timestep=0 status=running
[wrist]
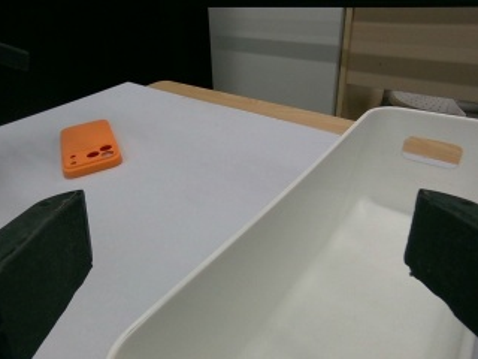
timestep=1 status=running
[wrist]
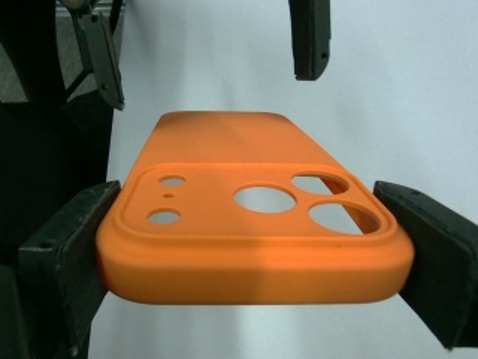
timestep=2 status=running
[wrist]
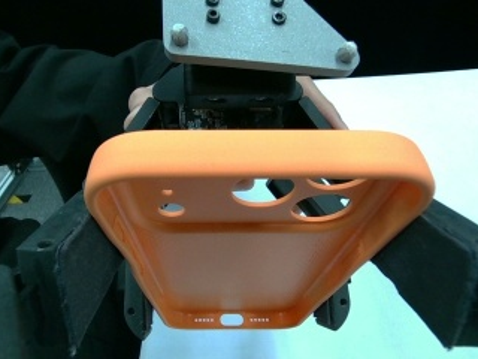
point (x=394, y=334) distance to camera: 9.3in
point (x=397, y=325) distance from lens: 9.5in
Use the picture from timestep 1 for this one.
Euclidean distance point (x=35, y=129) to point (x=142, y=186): 11.0in
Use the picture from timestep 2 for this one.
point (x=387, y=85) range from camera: 20.9in
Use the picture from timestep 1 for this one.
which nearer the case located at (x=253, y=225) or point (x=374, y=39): the case located at (x=253, y=225)
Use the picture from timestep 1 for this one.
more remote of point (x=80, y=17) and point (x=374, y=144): point (x=374, y=144)
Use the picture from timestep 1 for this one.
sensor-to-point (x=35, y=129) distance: 11.8in
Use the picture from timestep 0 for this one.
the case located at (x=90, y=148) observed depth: 17.0in
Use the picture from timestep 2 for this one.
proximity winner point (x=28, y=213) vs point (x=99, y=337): point (x=99, y=337)
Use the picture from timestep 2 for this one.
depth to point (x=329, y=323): 5.4in
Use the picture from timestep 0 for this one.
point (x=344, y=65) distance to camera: 56.9in
